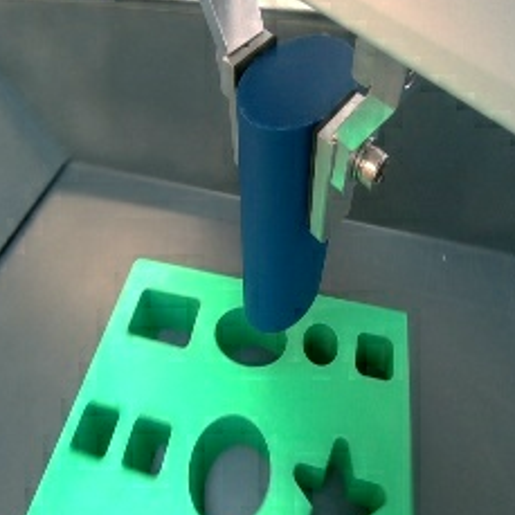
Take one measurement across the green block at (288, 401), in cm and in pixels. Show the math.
True span ≈ 23.4 cm
Edge pixels: (75, 401), (408, 401)
Apparent span = 408 - 75 = 333 px
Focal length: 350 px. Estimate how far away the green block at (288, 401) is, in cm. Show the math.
Distance = focal length · true span / apparent span = 350 · 23.4 / 333 = 24.6 cm
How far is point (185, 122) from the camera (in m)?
0.39
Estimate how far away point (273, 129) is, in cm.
11.1
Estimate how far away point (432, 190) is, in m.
0.34
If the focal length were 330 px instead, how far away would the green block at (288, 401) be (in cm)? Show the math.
Distance = focal length · true span / apparent span = 330 · 23.4 / 333 = 23.2 cm
